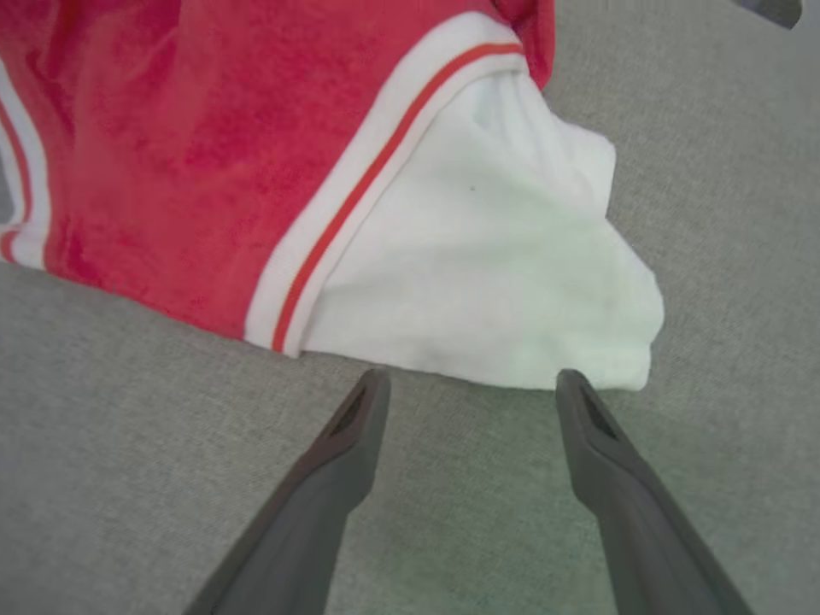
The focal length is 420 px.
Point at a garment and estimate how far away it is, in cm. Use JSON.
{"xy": [178, 128], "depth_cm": 12.5}
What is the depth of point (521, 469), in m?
0.138
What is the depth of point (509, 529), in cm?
13.4
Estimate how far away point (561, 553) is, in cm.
13.5
